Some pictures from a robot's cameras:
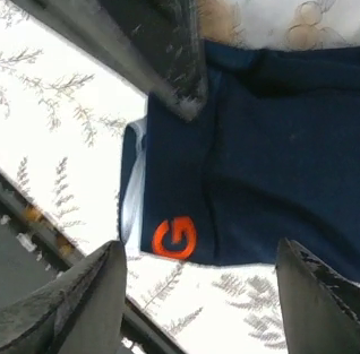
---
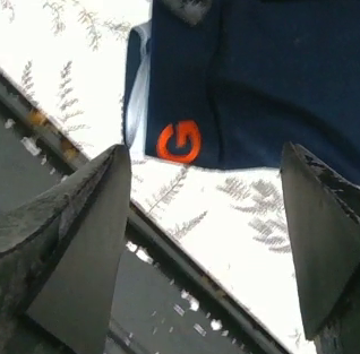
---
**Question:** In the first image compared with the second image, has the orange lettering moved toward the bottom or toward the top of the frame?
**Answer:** Toward the bottom.

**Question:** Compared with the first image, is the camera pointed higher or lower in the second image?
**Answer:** Lower.

